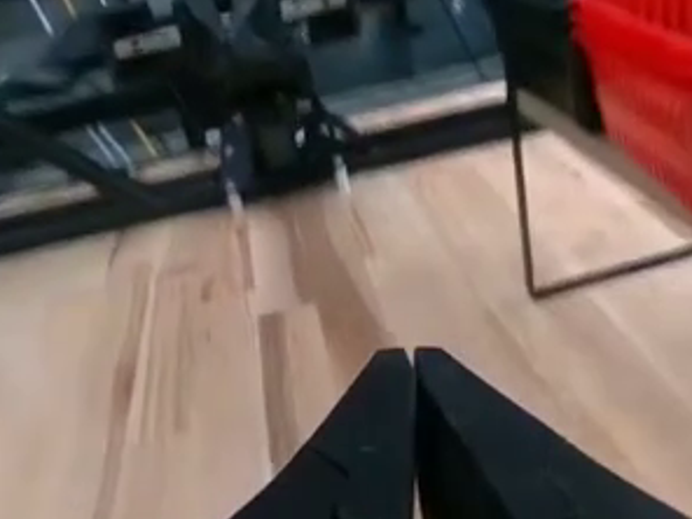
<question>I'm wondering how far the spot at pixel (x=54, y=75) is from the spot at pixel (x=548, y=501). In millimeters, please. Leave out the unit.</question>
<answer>1141</answer>
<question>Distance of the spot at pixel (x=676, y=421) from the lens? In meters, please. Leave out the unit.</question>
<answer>0.393</answer>
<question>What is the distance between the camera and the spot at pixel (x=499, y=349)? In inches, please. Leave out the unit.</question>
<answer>18.6</answer>
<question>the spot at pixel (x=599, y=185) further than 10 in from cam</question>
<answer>Yes.</answer>
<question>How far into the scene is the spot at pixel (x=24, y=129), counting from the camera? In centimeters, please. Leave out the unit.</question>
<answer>70.3</answer>
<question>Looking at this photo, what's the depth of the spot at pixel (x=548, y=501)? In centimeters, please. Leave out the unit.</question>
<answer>6.4</answer>
